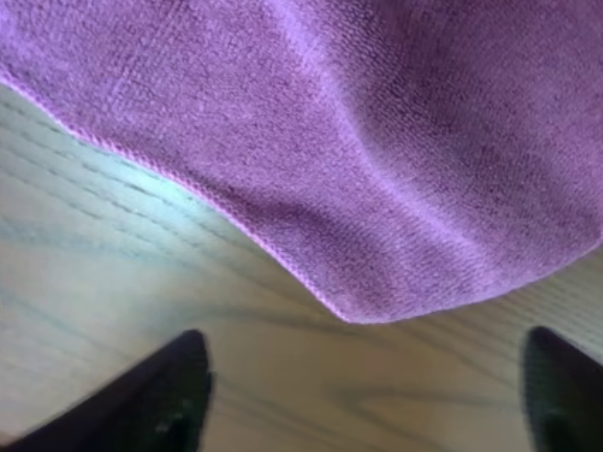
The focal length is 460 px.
fingertip-to-cloth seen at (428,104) lateral offset (m; positive means right)	0.021
Cam view up-or-down from the gripper axis for the cloth	up
